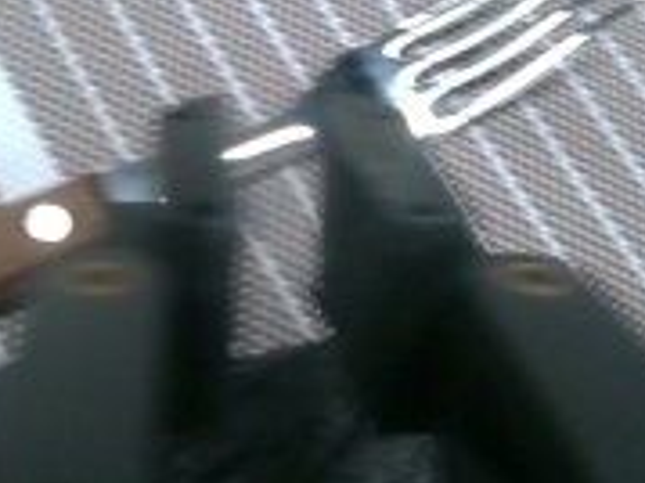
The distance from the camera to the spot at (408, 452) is 11.7 centimeters.
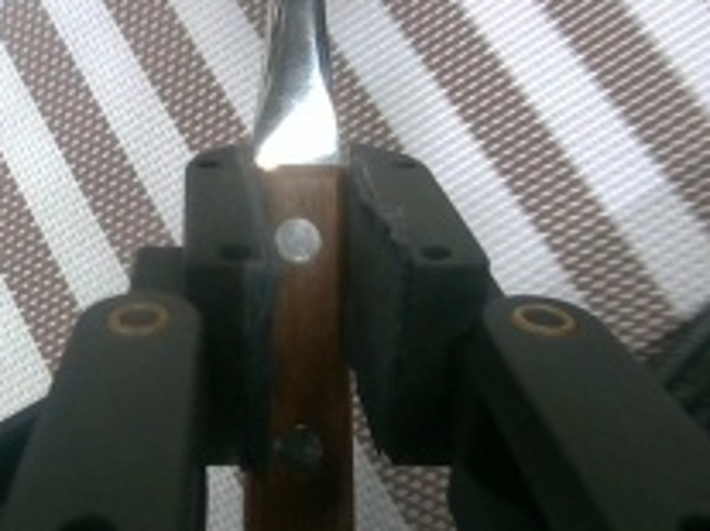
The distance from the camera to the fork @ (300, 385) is 10.0 centimeters.
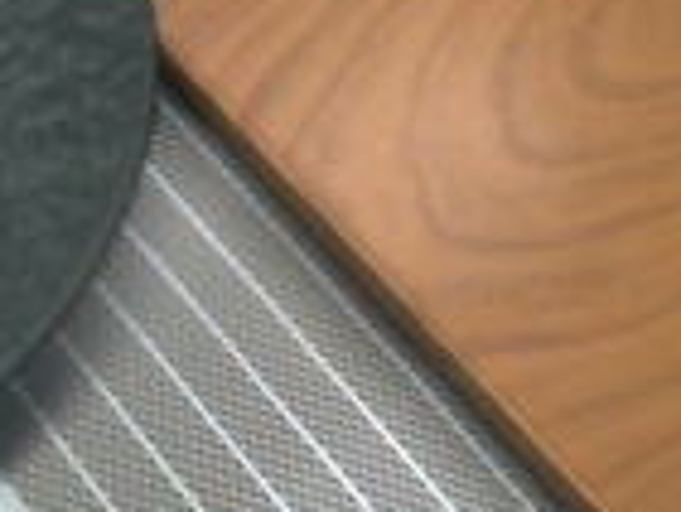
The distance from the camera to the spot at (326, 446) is 19.6 centimeters.
